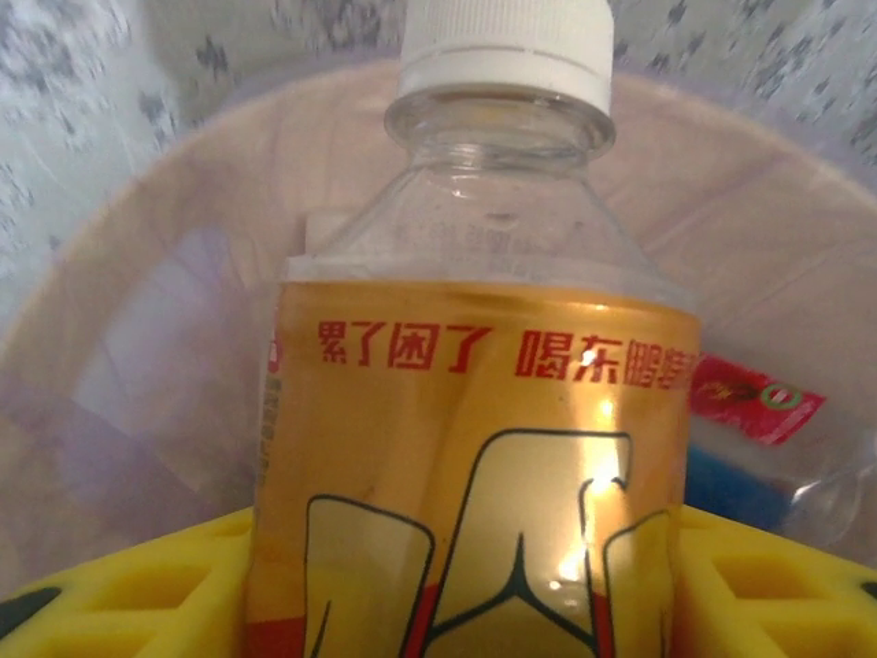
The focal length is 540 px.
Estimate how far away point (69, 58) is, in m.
0.191
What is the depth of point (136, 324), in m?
0.160
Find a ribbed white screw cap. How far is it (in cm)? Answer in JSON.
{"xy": [504, 55], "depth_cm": 7.6}
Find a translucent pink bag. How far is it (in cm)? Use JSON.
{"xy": [122, 413], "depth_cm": 15.8}
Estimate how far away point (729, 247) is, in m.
0.208
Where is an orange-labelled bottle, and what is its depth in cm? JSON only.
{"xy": [481, 413], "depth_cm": 5.7}
